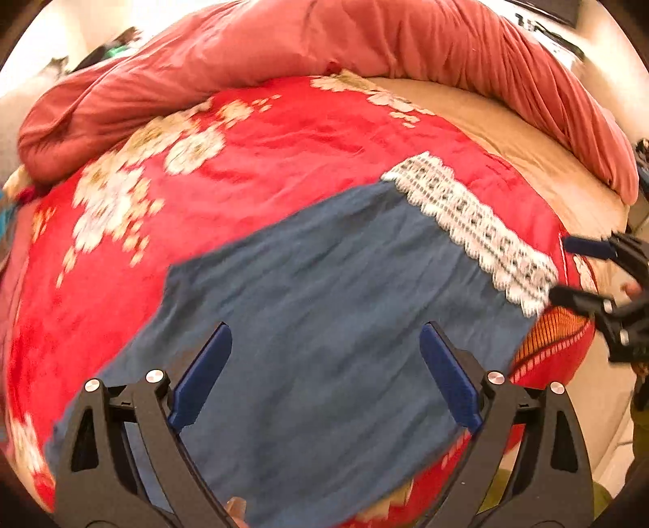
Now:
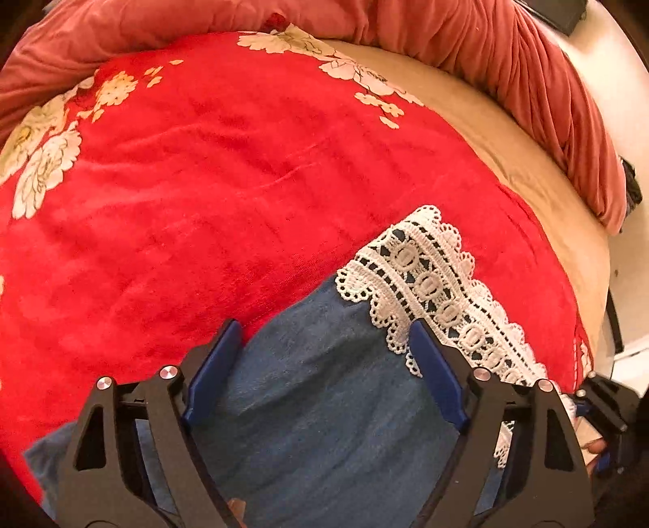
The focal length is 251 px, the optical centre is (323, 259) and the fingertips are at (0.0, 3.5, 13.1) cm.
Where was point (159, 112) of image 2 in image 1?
[275, 124]
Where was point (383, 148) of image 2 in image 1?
[406, 136]
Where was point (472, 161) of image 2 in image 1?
[464, 141]
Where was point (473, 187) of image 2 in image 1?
[460, 152]
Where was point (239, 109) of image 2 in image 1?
[326, 123]
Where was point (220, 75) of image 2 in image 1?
[308, 105]
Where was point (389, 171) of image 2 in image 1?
[409, 146]
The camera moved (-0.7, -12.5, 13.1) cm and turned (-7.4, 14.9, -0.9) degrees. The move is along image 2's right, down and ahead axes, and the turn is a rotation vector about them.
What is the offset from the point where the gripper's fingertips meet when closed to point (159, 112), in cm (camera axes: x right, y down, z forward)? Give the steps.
Match in image 1: (275, 124)
Lens distortion: too large to triangulate
Depth by eye ≈ 15.6 cm
Right of the camera ≈ -14.5 cm
Down from the camera ≈ -12.9 cm
Offset = (right, down, depth) − fingertips = (-14.5, -12.9, 15.6) − (0.0, 3.5, 13.1) = (-14.5, -16.4, 2.5) cm
Between the fingers? no
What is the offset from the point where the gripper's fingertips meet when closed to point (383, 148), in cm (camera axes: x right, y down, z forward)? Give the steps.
Match in image 1: (406, 136)
Lens distortion: too large to triangulate
Depth by eye ≈ 16.9 cm
Right of the camera ≈ 4.4 cm
Down from the camera ≈ -8.3 cm
Offset = (right, down, depth) − fingertips = (4.4, -8.3, 16.9) − (0.0, 3.5, 13.1) = (4.4, -11.8, 3.8) cm
Between the fingers? no
